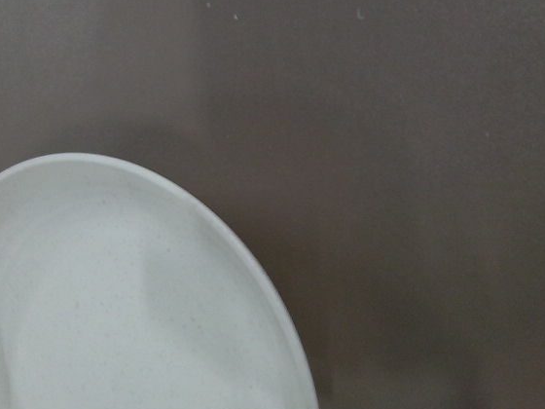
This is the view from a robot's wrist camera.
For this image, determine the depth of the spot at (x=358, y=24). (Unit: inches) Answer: ~6.6 inches
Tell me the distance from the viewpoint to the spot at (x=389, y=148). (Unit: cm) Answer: ~16.6 centimeters
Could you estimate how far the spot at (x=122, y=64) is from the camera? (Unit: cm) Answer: ~20.9 centimeters
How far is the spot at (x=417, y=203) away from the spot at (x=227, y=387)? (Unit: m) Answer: ~0.104 meters
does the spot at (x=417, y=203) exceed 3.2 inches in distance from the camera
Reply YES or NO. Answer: YES
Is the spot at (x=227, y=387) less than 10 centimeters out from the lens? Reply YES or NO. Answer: NO
